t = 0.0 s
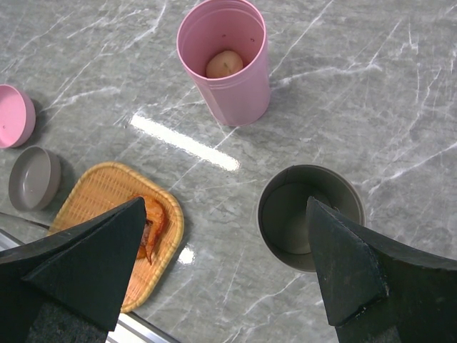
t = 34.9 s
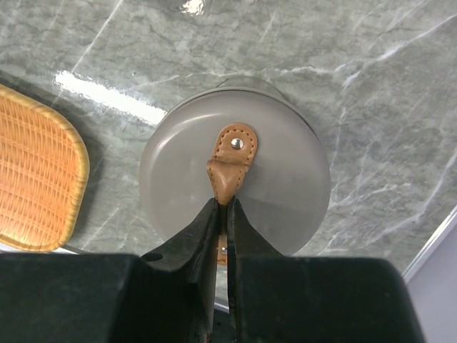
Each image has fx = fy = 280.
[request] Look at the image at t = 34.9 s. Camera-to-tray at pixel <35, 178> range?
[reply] 33 centimeters
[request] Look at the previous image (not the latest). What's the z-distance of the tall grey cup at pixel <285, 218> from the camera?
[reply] 41 centimeters
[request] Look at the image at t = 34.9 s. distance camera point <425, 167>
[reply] 30 centimeters
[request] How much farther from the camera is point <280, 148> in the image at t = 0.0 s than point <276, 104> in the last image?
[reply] 30 centimeters
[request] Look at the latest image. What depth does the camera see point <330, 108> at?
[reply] 29 centimeters
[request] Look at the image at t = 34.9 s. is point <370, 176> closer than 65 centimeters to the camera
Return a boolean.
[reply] True
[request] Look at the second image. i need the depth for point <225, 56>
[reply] 28 centimeters
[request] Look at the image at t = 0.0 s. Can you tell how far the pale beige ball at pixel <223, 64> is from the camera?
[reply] 41 centimeters
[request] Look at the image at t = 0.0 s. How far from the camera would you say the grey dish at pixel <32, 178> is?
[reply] 49 centimeters
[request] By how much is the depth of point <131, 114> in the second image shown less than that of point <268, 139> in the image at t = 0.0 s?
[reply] 14 centimeters
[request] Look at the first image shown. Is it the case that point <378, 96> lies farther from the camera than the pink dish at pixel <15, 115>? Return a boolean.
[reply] False
